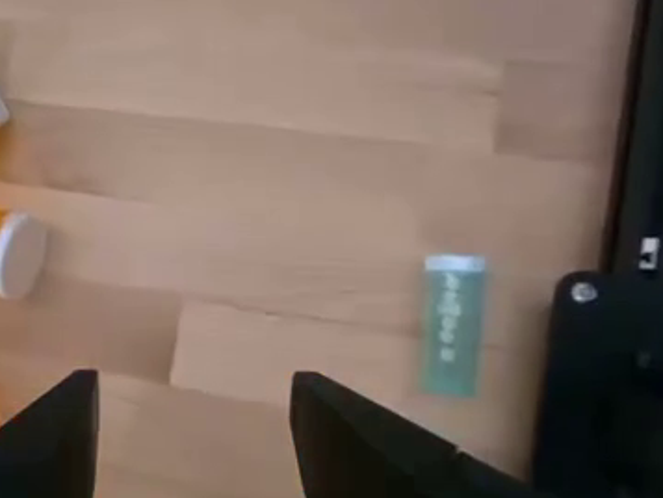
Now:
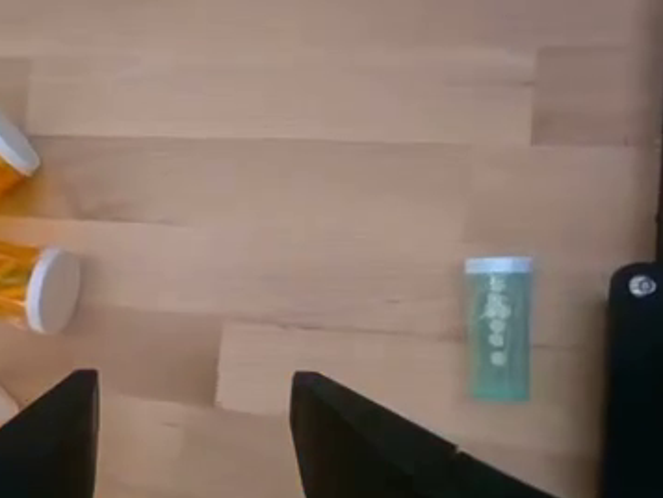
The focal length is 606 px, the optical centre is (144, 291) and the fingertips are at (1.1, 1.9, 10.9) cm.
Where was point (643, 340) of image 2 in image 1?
[585, 346]
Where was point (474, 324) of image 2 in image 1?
[428, 319]
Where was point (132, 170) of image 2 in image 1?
[105, 143]
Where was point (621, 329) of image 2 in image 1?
[561, 334]
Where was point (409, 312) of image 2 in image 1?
[364, 304]
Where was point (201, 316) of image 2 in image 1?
[162, 294]
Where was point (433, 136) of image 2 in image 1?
[401, 136]
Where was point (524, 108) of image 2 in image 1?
[488, 117]
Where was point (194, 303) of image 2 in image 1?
[156, 281]
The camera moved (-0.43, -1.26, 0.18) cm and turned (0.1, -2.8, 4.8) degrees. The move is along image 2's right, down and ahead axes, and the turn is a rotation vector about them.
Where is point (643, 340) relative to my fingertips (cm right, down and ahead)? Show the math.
Match in image 1: (585, 346)
Lens distortion: small
With the camera's turn undone = (585, 346) rotated by (-0.1, 2.8, -4.8) degrees = (635, 309)
Parallax in y = 309 − 340 = -31 px
Pixels from centre = 309 − 291 = 18 px
Depth = (focal length × move down − pixels from centre × move ahead) / parallax = (606 × (-1.26) − 18 × 0.18) / (-31) = (-763.56 − 3.24) / (-31) = -766.8 / (-31) = 24.7 cm
Right of the camera ≈ 20.6 cm
Down from the camera ≈ 2.0 cm
Offset = (right, down, depth) − fingertips = (20.6, 2.0, 24.7) − (1.1, 1.9, 10.9) = (19.5, 0.1, 13.8) cm
Between the fingers? no
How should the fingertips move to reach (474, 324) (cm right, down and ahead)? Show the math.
Match in image 1: (428, 319)
Lens distortion: small
With the camera's turn undone = (428, 319) rotated by (-0.1, 2.8, -4.8) degrees = (466, 295)
Parallax in y = 295 − 324 = -29 px
Pixels from centre = 295 − 291 = 4 px
Depth = (focal length × move down − pixels from centre × move ahead) / parallax = (606 × (-1.26) − 4 × 0.18) / (-29) = (-763.56 − 0.72) / (-29) = -764.28 / (-29) = 26.4 cm
Right of the camera = (x − centre x) × depth / focal length = (474 − 144) × 26.4 / 606 = 14.4 cm
Down from the camera = (y − centre y) × depth / focal length = (324 − 291) × 26.4 / 606 = 1.4 cm
Offset = (right, down, depth) − fingertips = (14.4, 1.4, 26.4) − (1.1, 1.9, 10.9) = (13.3, -0.5, 15.5) cm
Between the fingers? no
